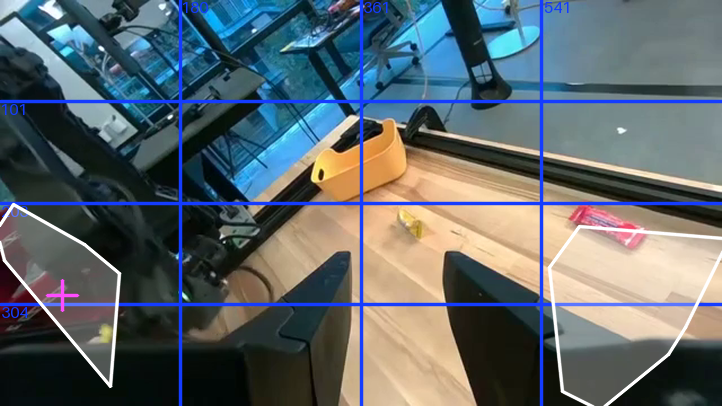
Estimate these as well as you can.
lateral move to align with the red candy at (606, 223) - Right: 8.2 inches
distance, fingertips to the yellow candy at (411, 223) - 14.2 inches
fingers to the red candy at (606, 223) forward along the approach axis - 8.5 inches
